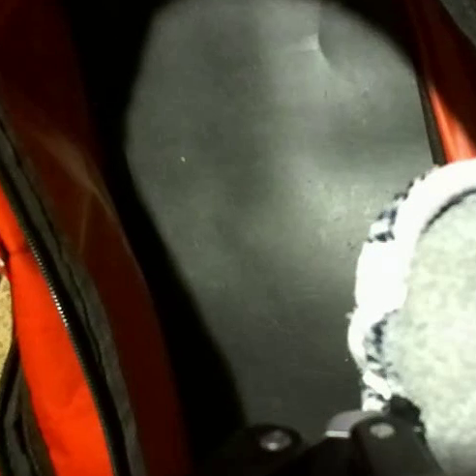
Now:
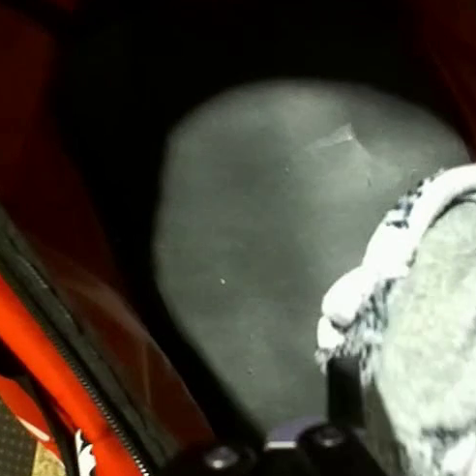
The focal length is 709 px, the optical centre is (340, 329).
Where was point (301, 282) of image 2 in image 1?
[251, 171]
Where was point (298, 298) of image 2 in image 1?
[246, 185]
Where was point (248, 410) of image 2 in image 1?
[186, 277]
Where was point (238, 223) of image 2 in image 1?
[204, 108]
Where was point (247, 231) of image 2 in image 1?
[211, 117]
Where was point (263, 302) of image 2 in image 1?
[214, 185]
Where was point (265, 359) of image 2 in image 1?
[208, 236]
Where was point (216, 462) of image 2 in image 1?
on the gripper
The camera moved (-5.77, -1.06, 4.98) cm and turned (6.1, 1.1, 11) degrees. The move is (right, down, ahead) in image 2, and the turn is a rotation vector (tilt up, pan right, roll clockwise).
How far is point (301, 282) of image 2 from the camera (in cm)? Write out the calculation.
Same point in image 1: (251, 171)
Lens distortion: small
Without the rotation = (251, 171) rotated by (-6.1, -1.1, -11) degrees = (218, 269)
Shift in x = 218 - 301 = -83 px
Pixels from centre = 218 - 340 = -122 px
Depth = (focal length × move right - pixels from centre × move ahead) / shift = (709 × (-5.77) - (-122) × 4.98) / (-83) = (-4090.93 - (-607.56)) / (-83) = -3483.37 / (-83) = 42.0 cm
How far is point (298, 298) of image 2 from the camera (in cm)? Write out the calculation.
Same point in image 1: (246, 185)
Lens distortion: small
Without the rotation = (246, 185) rotated by (-6.1, -1.1, -11) degrees = (215, 283)
Shift in x = 215 - 298 = -83 px
Pixels from centre = 215 - 340 = -125 px
Depth = (focal length × move right - pixels from centre × move ahead) / shift = (709 × (-5.77) - (-125) × 4.98) / (-83) = (-4090.93 - (-622.5)) / (-83) = -3468.43 / (-83) = 41.8 cm
